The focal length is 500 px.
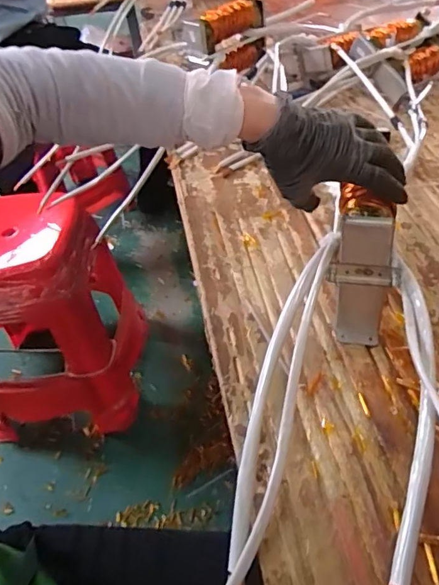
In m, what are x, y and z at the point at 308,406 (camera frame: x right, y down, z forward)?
(0.088, 0.111, 0.498)

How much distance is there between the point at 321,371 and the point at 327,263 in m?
0.117

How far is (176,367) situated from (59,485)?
0.402m

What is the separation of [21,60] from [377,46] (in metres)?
0.725

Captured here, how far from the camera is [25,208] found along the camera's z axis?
1138 mm

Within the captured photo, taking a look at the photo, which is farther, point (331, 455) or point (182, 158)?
point (182, 158)

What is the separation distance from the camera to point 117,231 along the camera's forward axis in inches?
75.28

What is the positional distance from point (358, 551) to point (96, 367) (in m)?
0.866

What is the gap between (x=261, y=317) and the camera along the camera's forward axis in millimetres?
577

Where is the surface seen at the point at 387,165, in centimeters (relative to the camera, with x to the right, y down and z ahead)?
(16.4, -12.4, 46.6)

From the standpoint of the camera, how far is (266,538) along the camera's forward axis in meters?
0.417

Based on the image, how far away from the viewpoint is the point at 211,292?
24.34 inches

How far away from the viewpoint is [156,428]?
129.6 centimetres

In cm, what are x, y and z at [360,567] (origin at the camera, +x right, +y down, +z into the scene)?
(10.8, 20.8, 39.4)

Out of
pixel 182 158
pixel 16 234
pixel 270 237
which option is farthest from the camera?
pixel 16 234

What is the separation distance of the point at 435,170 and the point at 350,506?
540 mm

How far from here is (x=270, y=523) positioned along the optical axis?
0.424 metres

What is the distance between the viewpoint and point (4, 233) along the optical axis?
3.586 feet

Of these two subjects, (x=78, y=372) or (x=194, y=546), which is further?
(x=78, y=372)

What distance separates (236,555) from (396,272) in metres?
0.282

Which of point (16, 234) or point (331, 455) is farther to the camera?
point (16, 234)

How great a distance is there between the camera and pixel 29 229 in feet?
3.656

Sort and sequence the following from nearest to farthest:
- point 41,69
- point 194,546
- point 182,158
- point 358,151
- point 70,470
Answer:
point 41,69 < point 358,151 < point 194,546 < point 182,158 < point 70,470
